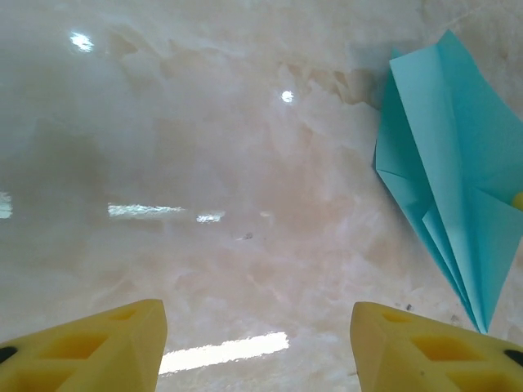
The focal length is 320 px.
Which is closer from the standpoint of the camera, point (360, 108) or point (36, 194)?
point (36, 194)

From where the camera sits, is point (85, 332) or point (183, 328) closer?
point (85, 332)

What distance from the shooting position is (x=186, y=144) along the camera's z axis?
0.159m

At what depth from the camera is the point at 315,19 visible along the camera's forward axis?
200mm

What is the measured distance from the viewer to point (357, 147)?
0.217 metres

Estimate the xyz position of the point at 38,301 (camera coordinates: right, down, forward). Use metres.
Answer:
(-0.088, 0.042, 0.129)

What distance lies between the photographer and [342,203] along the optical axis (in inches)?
8.26

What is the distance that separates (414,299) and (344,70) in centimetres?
17.7

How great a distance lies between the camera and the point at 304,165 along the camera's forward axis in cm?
19.5

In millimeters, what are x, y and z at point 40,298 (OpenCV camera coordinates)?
(-87, 40, 129)

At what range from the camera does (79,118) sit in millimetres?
136

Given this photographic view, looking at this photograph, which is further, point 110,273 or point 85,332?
point 110,273

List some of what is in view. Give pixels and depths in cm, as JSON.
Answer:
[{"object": "plane", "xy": [458, 180], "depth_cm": 20.1}]

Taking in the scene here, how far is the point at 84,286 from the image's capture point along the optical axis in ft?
0.449

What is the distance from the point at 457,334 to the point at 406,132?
192 millimetres

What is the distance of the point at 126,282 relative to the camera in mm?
145

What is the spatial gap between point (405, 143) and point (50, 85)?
218 millimetres

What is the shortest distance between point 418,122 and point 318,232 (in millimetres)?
93
